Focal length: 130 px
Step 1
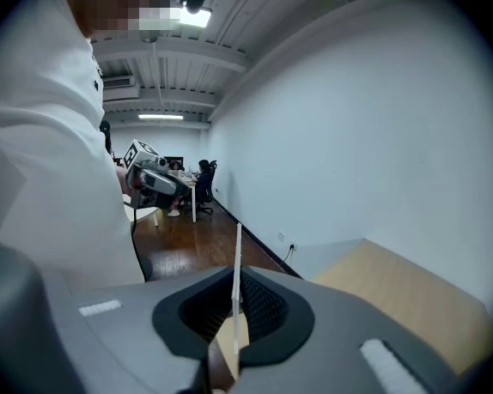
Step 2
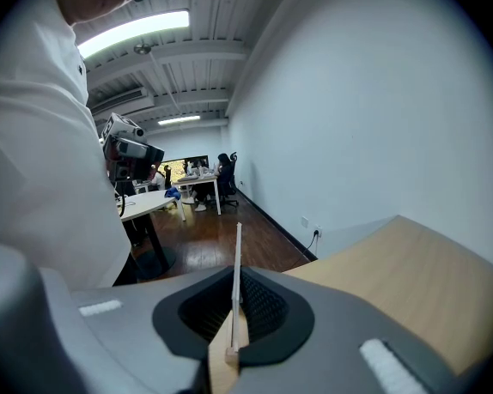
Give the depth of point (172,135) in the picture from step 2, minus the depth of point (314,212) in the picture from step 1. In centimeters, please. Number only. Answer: 321.8
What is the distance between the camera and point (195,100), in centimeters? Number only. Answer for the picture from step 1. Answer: 268.7
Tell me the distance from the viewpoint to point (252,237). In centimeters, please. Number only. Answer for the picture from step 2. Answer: 166.8
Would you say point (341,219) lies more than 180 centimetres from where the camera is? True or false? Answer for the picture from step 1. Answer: False
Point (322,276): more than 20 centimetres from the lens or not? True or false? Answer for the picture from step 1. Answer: True
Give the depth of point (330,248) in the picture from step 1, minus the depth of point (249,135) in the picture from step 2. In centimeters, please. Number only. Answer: -151.6
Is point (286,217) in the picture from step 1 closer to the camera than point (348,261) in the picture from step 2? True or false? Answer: False
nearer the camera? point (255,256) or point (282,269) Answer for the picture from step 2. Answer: point (282,269)
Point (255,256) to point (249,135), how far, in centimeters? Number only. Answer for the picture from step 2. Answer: 214.7
